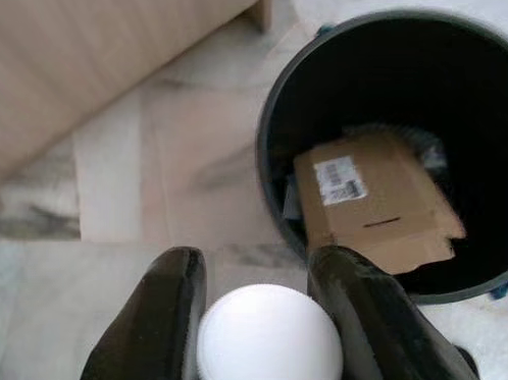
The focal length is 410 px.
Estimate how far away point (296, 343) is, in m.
0.075
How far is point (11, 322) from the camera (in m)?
0.725
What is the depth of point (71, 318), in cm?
70.8
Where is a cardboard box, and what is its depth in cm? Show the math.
Position in the image: (375, 196)
Opposite edges: (304, 219), (442, 192)
Size in the image = √((442 - 304)² + (219 - 192)²) = 141 px
True size ≈ 15.8 cm
Depth = focal length · true size / size in the image = 410 · 15.8 / 141 = 45.9 cm
